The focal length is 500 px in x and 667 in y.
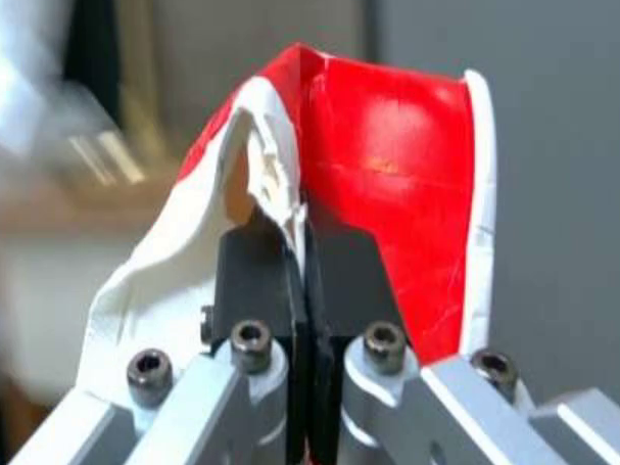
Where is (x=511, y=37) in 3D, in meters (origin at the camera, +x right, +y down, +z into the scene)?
(0.250, -0.185, 0.659)

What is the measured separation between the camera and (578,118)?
25.35 inches

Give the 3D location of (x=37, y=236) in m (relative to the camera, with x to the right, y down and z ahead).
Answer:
(-0.302, 0.003, 0.523)

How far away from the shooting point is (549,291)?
0.675m

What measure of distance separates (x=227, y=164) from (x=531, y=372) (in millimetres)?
655

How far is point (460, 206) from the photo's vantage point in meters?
0.149

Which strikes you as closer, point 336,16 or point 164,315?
point 164,315

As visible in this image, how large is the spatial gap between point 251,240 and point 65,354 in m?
0.487

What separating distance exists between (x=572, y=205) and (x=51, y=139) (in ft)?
2.207

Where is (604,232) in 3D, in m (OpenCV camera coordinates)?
(0.352, 0.000, 0.647)

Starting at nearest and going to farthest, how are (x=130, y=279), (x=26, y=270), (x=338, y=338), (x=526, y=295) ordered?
1. (x=338, y=338)
2. (x=130, y=279)
3. (x=26, y=270)
4. (x=526, y=295)

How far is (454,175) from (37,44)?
0.720 metres

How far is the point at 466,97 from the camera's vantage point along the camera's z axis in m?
0.155

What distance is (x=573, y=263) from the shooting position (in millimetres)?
662

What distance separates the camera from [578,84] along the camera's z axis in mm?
640

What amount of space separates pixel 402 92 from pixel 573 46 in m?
0.580

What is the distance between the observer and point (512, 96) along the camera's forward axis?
667mm

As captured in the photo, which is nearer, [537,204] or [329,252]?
[329,252]

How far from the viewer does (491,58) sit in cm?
67.0

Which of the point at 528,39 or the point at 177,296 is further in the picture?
the point at 528,39

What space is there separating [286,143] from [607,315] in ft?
2.136

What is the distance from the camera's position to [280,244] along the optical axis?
0.398ft

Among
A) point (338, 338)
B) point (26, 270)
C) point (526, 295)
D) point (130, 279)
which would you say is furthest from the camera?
point (526, 295)
